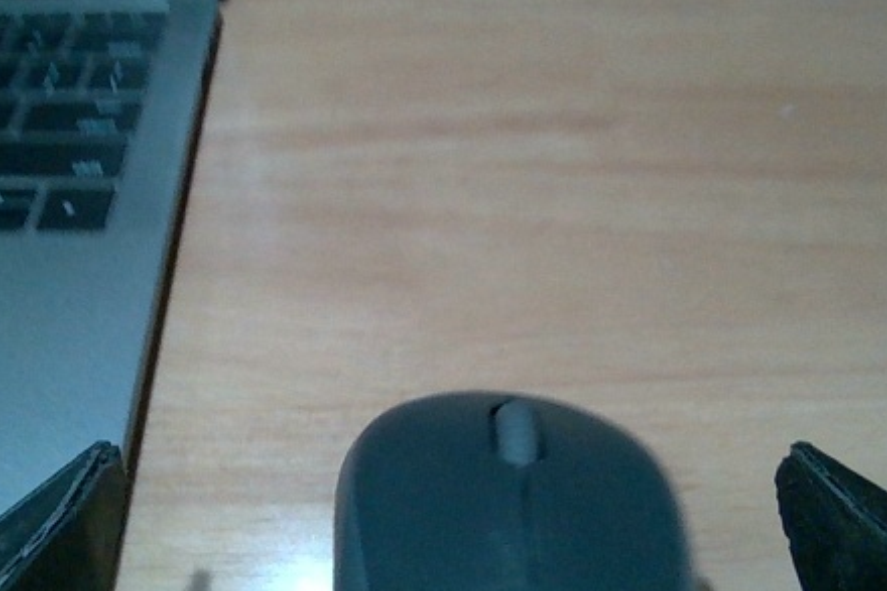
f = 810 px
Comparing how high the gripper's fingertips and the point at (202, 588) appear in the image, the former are higher.
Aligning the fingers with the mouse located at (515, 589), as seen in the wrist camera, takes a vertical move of 0.6 inches down.
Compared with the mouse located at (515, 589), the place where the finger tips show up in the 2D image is higher.
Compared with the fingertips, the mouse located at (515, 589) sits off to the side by 0.4 inches right.
